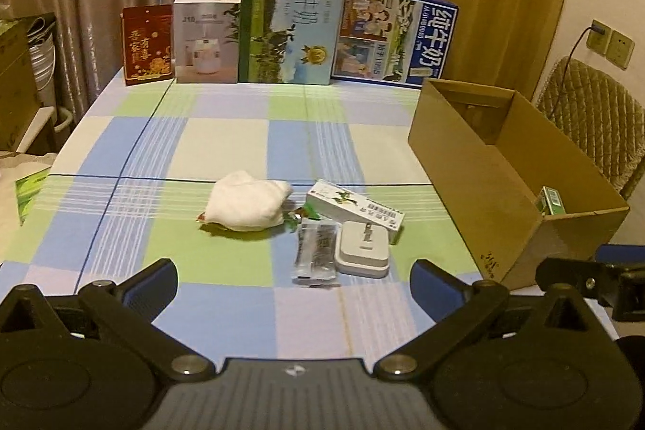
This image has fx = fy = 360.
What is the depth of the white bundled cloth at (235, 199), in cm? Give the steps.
Real size ≈ 8.7 cm
Endpoints: (210, 193), (282, 211)
Size in the image = √((282 − 210)² + (211 − 193)²) = 74 px
Depth = focal length × real size ÷ size in the image = 360 × 8.7 ÷ 74 = 42.3 cm
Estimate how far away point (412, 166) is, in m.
0.57
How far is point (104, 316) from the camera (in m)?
0.07
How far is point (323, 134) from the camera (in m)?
0.62
